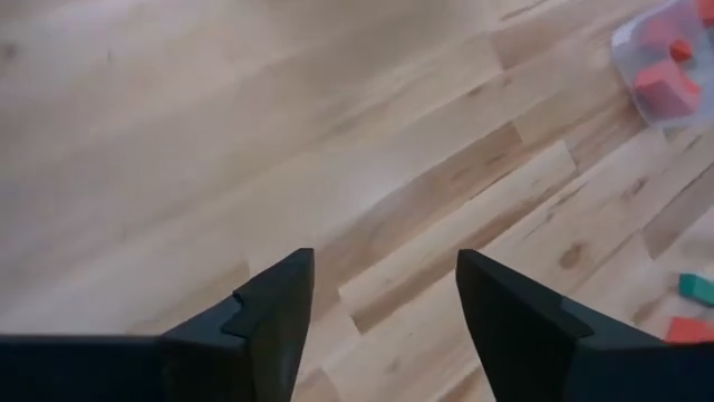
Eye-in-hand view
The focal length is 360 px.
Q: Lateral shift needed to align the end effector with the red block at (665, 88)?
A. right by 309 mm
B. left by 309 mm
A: A
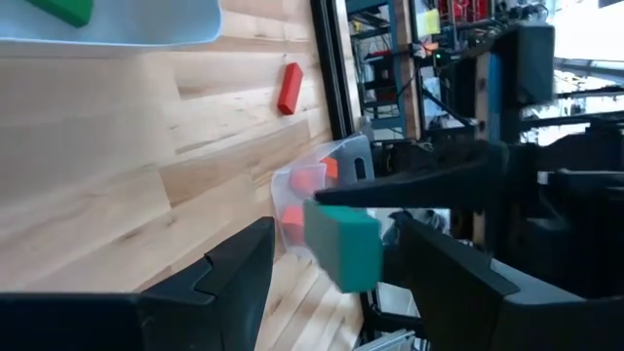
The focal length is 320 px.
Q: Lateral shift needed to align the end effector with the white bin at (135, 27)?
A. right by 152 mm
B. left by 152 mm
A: B
